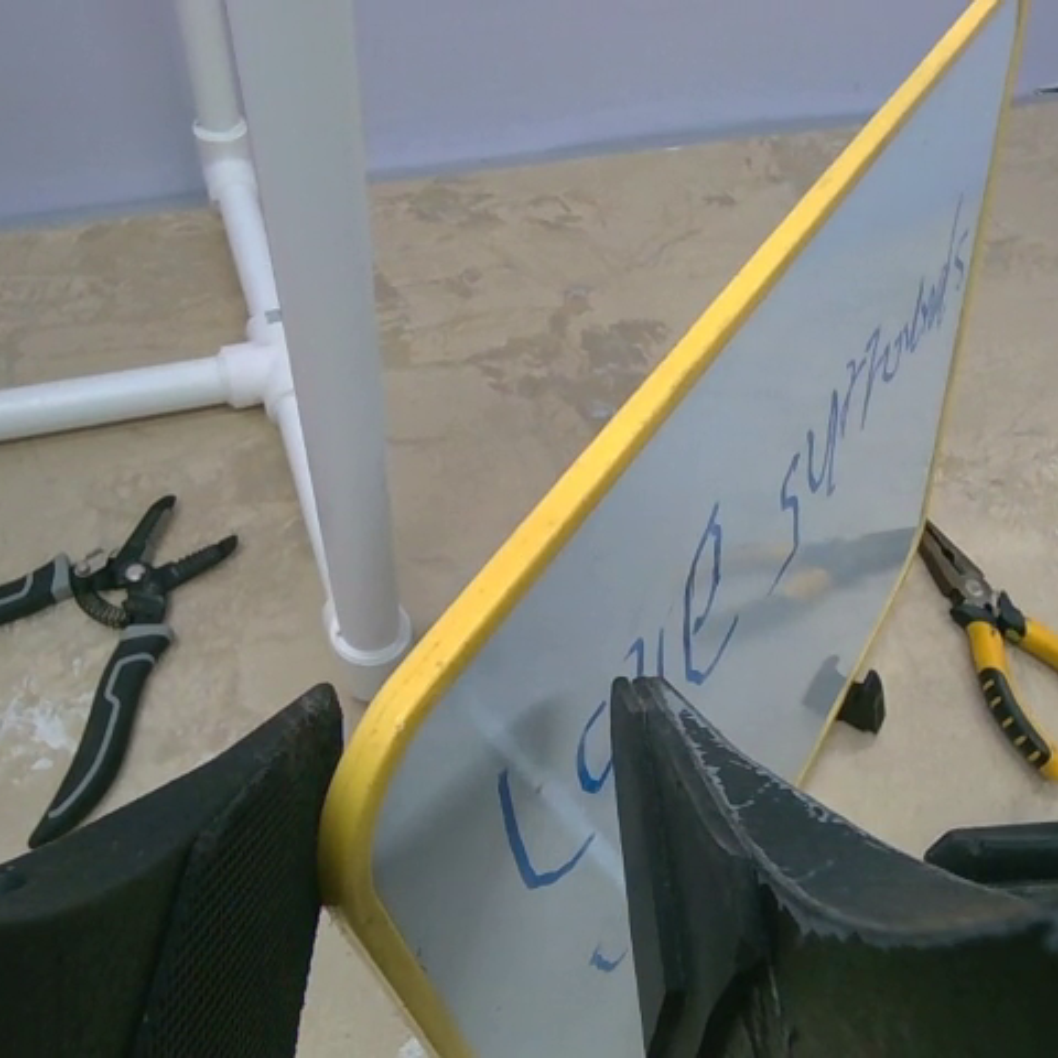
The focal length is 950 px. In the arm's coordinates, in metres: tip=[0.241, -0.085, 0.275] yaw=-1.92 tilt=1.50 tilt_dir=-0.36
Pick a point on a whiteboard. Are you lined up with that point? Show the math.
Whiteboard: pixel (702, 563)
Spot straight below the gripper: (492, 693)
Offset right in the image ≈ 0.048 m
Offset up in the image ≈ 0.054 m
Image right, in the arm's axes = (cos(yaw), sin(yaw)) = (cos(-1.92), sin(-1.92)) = (-0.342, -0.940)
Image up, in the arm's axes = (-sin(yaw), cos(yaw)) = (0.940, -0.342)
Move = offset right · image right + offset up · image up = 0.048 · (-0.342, -0.940) + 0.054 · (0.940, -0.342) = (0.034, -0.064) m
Goal = tip + move = (0.241, -0.085) + (0.034, -0.064) = (0.275, -0.149) m
Length of the move = √(0.034² + (-0.064)²) = 0.072 m
Lined up (within 0.02 m)? 0.072 ≥ 0.02, so no
